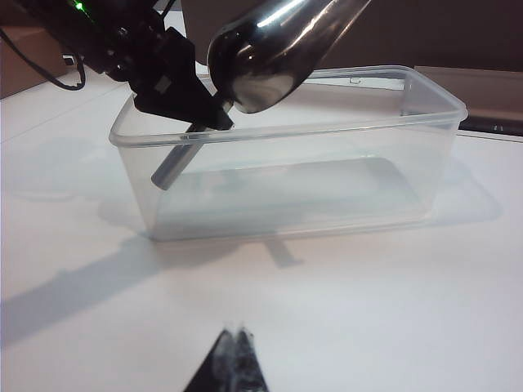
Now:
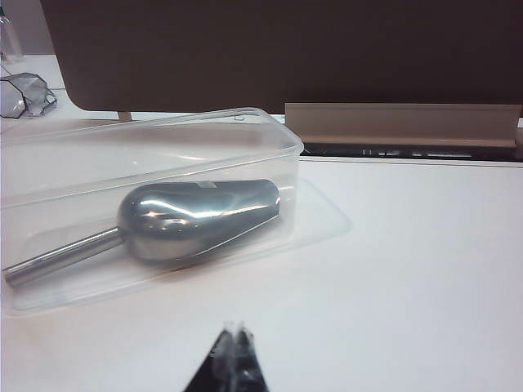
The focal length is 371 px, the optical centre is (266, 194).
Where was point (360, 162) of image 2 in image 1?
[507, 142]
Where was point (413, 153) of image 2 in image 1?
out of view
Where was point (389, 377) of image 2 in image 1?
out of view
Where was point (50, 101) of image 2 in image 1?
hidden
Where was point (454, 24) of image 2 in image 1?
out of view
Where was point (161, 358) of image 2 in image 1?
[291, 312]
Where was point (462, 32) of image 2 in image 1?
out of view
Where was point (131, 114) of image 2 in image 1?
hidden
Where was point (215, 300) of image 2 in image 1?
[343, 266]
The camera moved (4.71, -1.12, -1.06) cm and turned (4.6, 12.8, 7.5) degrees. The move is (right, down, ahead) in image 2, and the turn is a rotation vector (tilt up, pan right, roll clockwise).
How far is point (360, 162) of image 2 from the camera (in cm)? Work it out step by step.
Same point in image 1: (507, 142)
Lens distortion: small
Without the rotation = (507, 142) rotated by (-4.6, -12.8, -7.5) degrees = (395, 154)
Disparity in x = 395 - 360 = 35 px
Pixels from centre = 395 - 266 = 129 px
Depth = (focal length * move right - pixels from centre * move ahead) / disparity = (371 * 4.71 - 129 * (-1.06)) / 35 = (1747.41 - (-136.74)) / 35 = 1884.15 / 35 = 53.8 cm
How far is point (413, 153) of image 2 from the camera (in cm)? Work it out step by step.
Same point in image 1: out of view, so can't triangulate
Estimated depth ~ 58.0 cm
